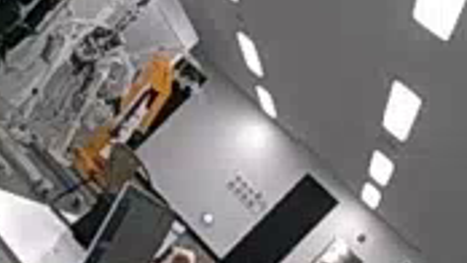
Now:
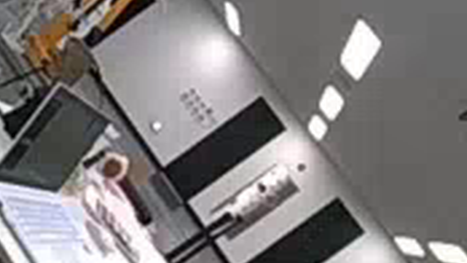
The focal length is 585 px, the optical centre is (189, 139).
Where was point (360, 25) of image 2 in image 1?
[397, 86]
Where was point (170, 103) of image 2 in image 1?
[218, 193]
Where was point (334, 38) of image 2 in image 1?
[373, 104]
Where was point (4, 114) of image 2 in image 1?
[71, 223]
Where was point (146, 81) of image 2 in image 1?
[191, 176]
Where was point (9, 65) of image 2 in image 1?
[59, 179]
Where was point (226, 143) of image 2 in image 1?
[281, 225]
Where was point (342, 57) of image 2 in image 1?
[384, 121]
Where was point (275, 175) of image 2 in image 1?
[335, 251]
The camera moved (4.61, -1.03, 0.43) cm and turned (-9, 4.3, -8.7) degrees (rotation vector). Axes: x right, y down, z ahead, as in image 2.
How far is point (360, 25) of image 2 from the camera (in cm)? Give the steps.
In image 1: (397, 86)
Lens distortion: small
With the camera's turn undone = (397, 86) rotated by (9, -4.3, 8.7) degrees = (365, 23)
Parallax in x = 365 − 360 = 5 px, too small to triangulate
Depth by eye ≈ 475.7 cm
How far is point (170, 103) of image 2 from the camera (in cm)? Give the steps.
In image 1: (218, 193)
Lens distortion: small
With the camera's turn undone = (218, 193) rotated by (9, -4.3, 8.7) degrees = (173, 102)
Parallax in x = 173 − 170 = 3 px, too small to triangulate
Depth by eye ≈ 856.6 cm
